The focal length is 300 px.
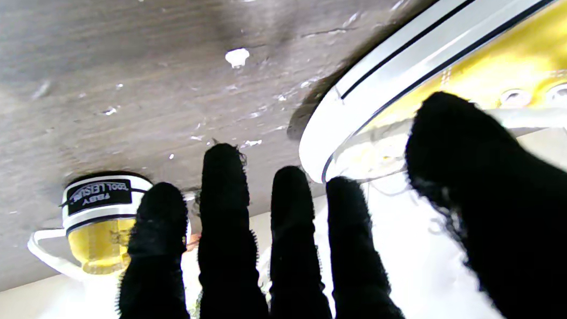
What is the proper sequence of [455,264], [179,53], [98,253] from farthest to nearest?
[455,264] → [98,253] → [179,53]

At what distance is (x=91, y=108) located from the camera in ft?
0.45

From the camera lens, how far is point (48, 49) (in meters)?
0.10

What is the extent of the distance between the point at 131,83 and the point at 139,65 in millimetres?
12

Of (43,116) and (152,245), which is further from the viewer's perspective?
(43,116)

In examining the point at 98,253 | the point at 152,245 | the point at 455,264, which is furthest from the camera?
the point at 455,264

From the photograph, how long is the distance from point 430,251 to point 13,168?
65.5cm

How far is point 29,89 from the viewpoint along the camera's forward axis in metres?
0.12

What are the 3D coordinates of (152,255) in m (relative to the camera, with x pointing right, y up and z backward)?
(-0.042, -0.031, -0.091)

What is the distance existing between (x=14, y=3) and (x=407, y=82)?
166 millimetres

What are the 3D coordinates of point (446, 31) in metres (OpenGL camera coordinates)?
(0.079, 0.062, -0.148)

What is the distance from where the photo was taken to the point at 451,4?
14.8 cm

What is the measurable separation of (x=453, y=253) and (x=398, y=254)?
0.394ft

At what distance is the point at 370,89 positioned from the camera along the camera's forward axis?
173mm

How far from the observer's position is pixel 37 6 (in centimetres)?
9.1

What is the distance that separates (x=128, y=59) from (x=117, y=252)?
0.437 ft

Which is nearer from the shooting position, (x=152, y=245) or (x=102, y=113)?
(x=152, y=245)

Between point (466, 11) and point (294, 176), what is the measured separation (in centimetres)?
11.2

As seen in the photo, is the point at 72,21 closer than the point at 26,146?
Yes

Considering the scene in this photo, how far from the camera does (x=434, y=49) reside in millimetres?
152

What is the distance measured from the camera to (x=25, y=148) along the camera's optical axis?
148 millimetres

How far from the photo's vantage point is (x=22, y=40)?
0.322 ft

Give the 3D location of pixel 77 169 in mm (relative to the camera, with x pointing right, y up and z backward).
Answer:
(-131, -7, -182)
